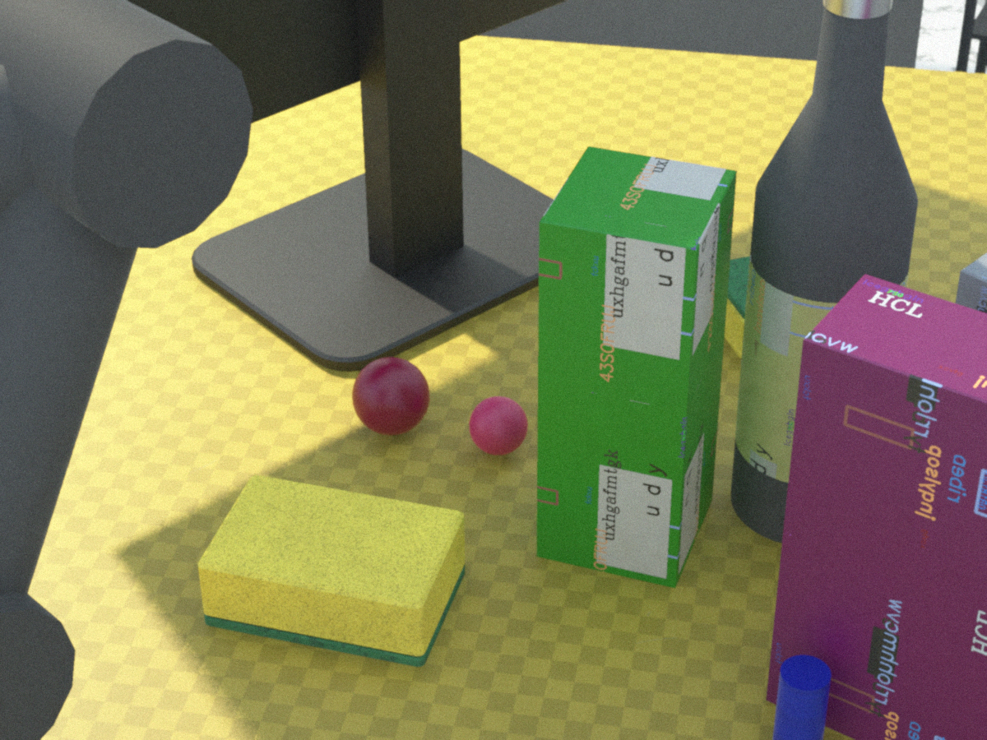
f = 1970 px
how far away is the bottle @ (817, 242) from the camera in this shot
Roughly is fine. -> 0.90m
How distant is the box @ (631, 361) from the bottle @ (817, 242)? Roughly is fine. -> 0.10m
camera to the point at (48, 719) distance pls
Roughly is fine. -> 0.76m
